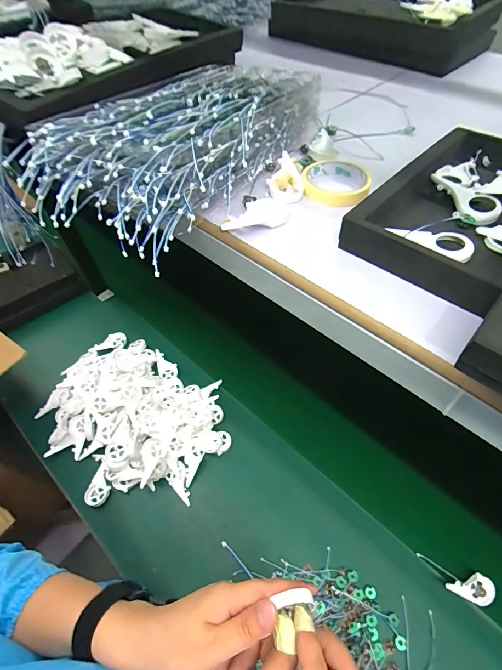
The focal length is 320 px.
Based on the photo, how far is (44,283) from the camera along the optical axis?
0.946 meters

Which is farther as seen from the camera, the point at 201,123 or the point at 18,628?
the point at 201,123

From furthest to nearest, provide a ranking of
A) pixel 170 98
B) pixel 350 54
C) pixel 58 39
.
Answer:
pixel 350 54
pixel 58 39
pixel 170 98

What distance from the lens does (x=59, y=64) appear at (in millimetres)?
551

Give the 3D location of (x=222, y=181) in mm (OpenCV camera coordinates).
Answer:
(-34, -182, 421)

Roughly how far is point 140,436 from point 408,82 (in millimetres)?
886

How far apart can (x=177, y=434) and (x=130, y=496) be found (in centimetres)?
15.2

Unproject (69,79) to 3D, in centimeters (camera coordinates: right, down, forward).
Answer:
(-27.1, -37.7, 54.3)

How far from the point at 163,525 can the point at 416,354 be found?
56.0 cm

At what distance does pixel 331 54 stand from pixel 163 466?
0.942 m

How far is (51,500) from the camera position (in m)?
0.836

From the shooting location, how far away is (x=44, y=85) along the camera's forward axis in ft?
1.717

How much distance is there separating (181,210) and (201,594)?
14.97 inches

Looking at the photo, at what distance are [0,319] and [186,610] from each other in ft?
3.119

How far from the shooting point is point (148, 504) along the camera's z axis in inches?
24.37

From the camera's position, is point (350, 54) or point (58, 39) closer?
point (58, 39)

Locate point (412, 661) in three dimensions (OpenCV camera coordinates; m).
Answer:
(0.255, 0.515, 0.448)

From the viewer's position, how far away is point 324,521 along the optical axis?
557 millimetres

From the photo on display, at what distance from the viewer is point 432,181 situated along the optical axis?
0.428 m

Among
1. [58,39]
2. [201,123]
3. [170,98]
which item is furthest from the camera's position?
[58,39]

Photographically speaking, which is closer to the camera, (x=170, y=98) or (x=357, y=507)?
(x=170, y=98)

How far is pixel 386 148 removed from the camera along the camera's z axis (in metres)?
0.558

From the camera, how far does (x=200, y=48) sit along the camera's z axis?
0.682 metres
